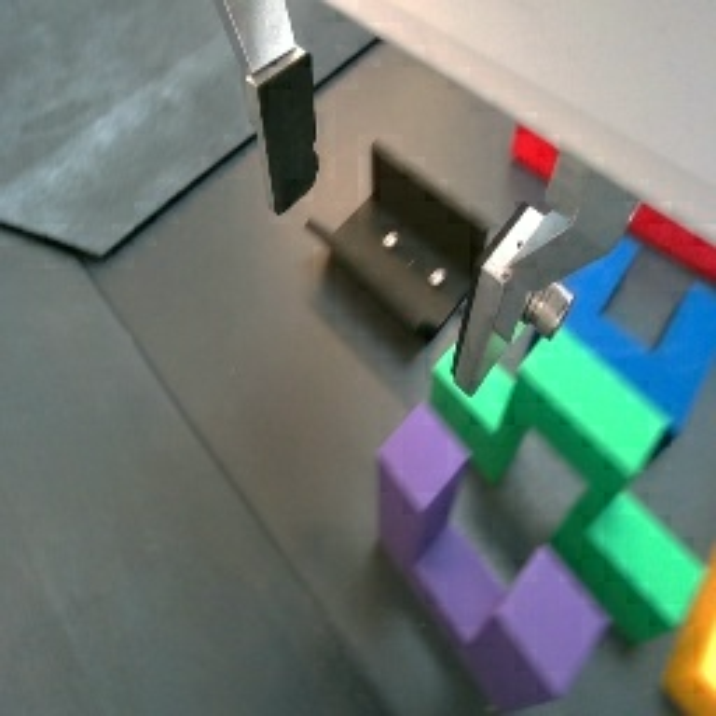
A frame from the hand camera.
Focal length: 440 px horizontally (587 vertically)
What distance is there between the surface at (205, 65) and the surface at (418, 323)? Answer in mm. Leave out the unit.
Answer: 317
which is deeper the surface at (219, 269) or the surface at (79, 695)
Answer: surface at (219, 269)
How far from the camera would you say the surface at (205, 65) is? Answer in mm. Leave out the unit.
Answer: 448
